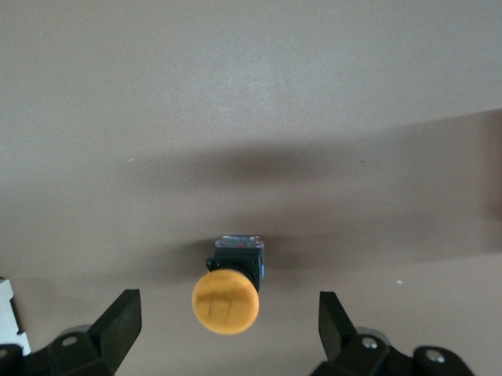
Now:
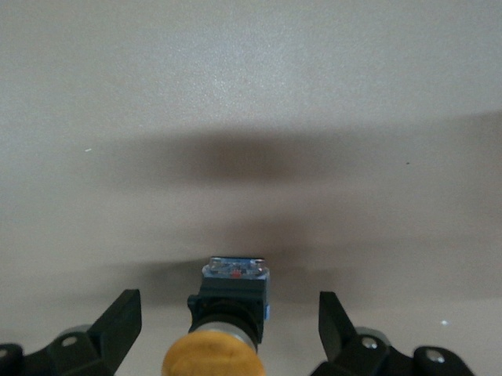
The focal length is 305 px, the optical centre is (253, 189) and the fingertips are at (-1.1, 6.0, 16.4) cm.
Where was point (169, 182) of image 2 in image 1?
[190, 182]
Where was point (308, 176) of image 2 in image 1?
[290, 174]
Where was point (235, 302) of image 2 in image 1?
[240, 261]
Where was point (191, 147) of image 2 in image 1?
[205, 156]
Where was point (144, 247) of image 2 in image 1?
[171, 230]
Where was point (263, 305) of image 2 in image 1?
[258, 264]
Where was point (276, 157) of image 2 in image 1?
[267, 161]
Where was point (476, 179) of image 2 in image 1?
[412, 172]
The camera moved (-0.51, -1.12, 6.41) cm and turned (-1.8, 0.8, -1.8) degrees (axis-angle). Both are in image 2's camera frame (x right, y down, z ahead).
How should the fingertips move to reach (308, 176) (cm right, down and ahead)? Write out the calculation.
Same point in image 1: (290, 174)
Lens distortion: small
With the camera's turn undone = (290, 174) rotated by (1.8, -0.8, 1.8) degrees = (286, 166)
Shift in x = 286 - 308 = -22 px
Pixels from centre = 286 - 253 = 33 px
Depth = (focal length * move right - pixels from centre * move ahead) / shift = (305 * (-0.51) - 33 * 6.41) / (-22) = (-155.55 - 211.53) / (-22) = -367.08 / (-22) = 16.7 cm
Right of the camera = (x - centre x) * depth / focal length = (308 - 253) * 16.7 / 305 = 3.0 cm
Down from the camera = (y - centre y) * depth / focal length = (176 - 189) * 16.7 / 305 = -0.7 cm
Offset = (right, down, depth) - fingertips = (3.0, -0.7, 16.7) - (-1.1, 6.0, 16.4) = (4.1, -6.7, 0.3) cm
Between the fingers? no
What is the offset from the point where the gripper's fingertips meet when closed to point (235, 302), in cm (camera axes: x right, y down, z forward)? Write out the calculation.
Same point in image 1: (240, 261)
Lens distortion: small
With the camera's turn undone = (240, 261) rotated by (1.8, -0.8, 1.8) degrees = (234, 250)
Shift in y = 250 - 302 = -52 px
Pixels from centre = 250 - 189 = 61 px
Depth = (focal length * move down - pixels from centre * move ahead) / shift = (305 * (-1.12) - 61 * 6.41) / (-52) = (-341.6 - 391.01) / (-52) = -732.61 / (-52) = 14.1 cm
Right of the camera = (x - centre x) * depth / focal length = (235 - 253) * 14.1 / 305 = -0.8 cm
Down from the camera = (y - centre y) * depth / focal length = (302 - 189) * 14.1 / 305 = 5.2 cm
Offset = (right, down, depth) - fingertips = (-0.8, 5.2, 14.1) - (-1.1, 6.0, 16.4) = (0.3, -0.8, -2.3) cm
Between the fingers? yes
